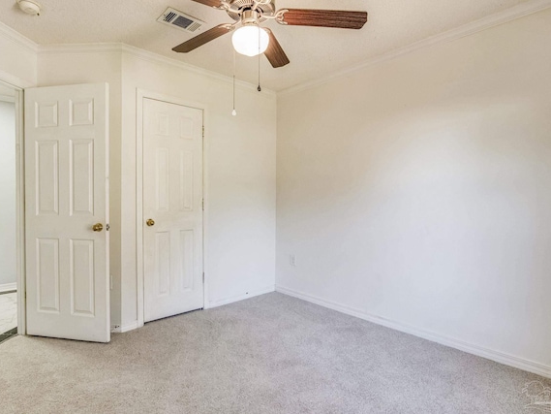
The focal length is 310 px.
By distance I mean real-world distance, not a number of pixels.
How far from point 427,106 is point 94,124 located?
276cm

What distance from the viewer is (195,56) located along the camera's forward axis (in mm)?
2885

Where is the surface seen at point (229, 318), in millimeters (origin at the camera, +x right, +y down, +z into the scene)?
(-457, 1107, 3032)

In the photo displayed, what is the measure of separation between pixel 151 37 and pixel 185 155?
1.07m

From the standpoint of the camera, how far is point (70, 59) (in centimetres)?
261

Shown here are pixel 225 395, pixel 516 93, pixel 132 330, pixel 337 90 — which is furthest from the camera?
pixel 337 90

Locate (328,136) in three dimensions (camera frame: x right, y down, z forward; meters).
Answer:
(0.58, -0.78, 3.38)

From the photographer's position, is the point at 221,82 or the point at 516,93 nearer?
the point at 516,93

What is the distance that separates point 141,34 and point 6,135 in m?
2.63

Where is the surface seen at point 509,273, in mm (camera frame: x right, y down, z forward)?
(1681, 480, 2255)

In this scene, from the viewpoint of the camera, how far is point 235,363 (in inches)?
87.1

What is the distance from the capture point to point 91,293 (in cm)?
245

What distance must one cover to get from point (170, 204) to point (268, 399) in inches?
76.9

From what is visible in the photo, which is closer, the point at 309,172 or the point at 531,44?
the point at 531,44

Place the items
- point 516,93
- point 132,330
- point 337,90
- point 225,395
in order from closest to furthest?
point 225,395, point 516,93, point 132,330, point 337,90

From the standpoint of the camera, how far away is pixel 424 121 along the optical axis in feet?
8.68

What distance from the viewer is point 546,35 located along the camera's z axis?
210 cm

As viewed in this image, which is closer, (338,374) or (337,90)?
(338,374)

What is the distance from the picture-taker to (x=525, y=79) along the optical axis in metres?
2.18

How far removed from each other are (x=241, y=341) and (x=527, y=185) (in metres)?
2.42

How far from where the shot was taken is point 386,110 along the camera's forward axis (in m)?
2.88

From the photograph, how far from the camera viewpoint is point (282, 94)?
3858mm

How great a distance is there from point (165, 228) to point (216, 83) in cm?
166
